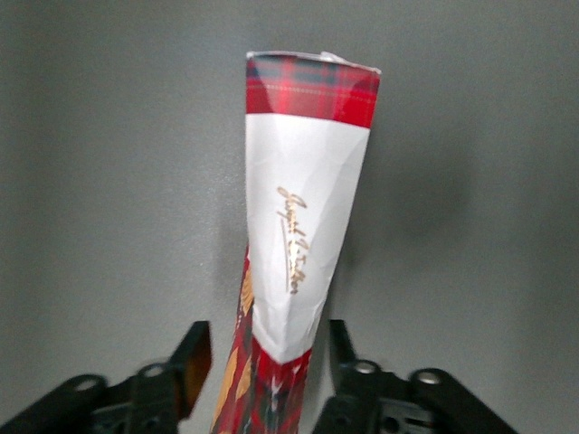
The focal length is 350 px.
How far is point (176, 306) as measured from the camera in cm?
21.8

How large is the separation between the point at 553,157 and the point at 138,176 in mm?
236

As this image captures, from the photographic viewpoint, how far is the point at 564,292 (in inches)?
8.13

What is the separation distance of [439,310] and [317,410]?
101mm

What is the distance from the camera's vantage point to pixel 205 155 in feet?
0.665

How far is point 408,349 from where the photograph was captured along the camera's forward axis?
21.6cm

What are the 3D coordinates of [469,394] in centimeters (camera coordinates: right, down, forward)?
(5.0, 4.9, 9.8)

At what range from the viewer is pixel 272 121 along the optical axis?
108 millimetres

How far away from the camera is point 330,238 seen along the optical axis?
113 millimetres

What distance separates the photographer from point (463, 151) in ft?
0.643

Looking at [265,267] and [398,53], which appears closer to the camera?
[265,267]

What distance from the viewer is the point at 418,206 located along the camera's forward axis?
7.97 inches

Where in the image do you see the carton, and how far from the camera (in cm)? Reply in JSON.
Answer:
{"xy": [302, 244], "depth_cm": 11.1}

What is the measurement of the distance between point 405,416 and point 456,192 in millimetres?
138

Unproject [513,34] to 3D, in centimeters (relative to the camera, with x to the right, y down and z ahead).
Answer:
(11.7, -9.9, 18.5)

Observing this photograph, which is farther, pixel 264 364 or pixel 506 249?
pixel 506 249

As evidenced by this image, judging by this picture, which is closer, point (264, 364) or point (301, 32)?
point (264, 364)

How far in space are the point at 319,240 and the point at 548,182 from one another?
0.163 metres
